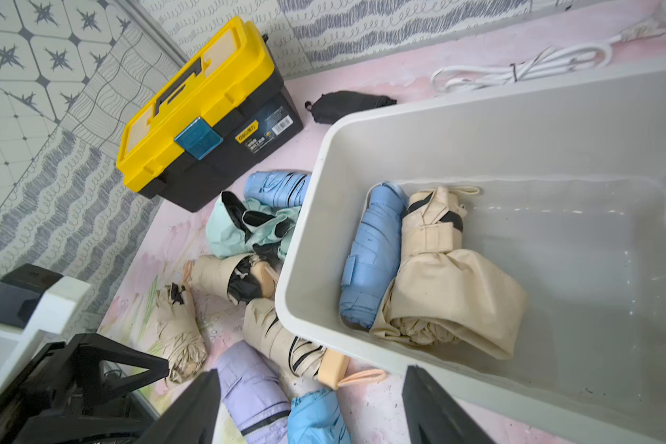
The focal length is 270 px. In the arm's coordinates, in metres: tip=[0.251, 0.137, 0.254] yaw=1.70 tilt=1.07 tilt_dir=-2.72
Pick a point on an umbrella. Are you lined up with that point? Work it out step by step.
Umbrella: pixel (318, 434)
Going straight down, the gripper lands at: (418, 395)
Offset right in the image ≈ -0.091 m
Offset up in the image ≈ -0.032 m
Image right, in the arm's axes = (cos(yaw), sin(yaw)) = (cos(1.70), sin(1.70)) = (-0.129, 0.992)
Image up, in the arm's axes = (-sin(yaw), cos(yaw)) = (-0.992, -0.129)
Move = offset right · image right + offset up · image up = -0.091 · (-0.129, 0.992) + (-0.032) · (-0.992, -0.129) = (0.043, -0.086) m
Target = tip + move = (0.251, 0.137) + (0.043, -0.086) = (0.294, 0.051) m
Distance to move = √(0.043² + (-0.086)²) = 0.096 m
Lined up (within 0.02 m)? 0.096 ≥ 0.02, so no
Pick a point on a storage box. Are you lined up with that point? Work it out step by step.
Storage box: pixel (574, 147)
Going straight down, the gripper lands at: (418, 395)
Offset right in the image ≈ 0.173 m
Offset up in the image ≈ 0.167 m
Image right, in the arm's axes = (cos(yaw), sin(yaw)) = (cos(1.70), sin(1.70)) = (-0.129, 0.992)
Image up, in the arm's axes = (-sin(yaw), cos(yaw)) = (-0.992, -0.129)
Move = offset right · image right + offset up · image up = 0.173 · (-0.129, 0.992) + 0.167 · (-0.992, -0.129) = (-0.188, 0.150) m
Target = tip + move = (0.251, 0.137) + (-0.188, 0.150) = (0.063, 0.287) m
Distance to move = √((-0.188)² + 0.150²) = 0.241 m
Lined up (within 0.02 m)? 0.241 ≥ 0.02, so no
